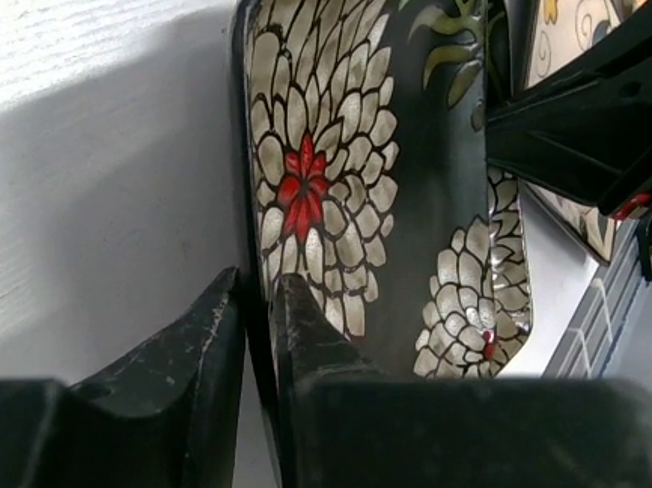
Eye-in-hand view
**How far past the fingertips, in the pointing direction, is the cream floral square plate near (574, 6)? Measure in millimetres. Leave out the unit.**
321

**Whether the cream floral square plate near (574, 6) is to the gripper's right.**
Yes

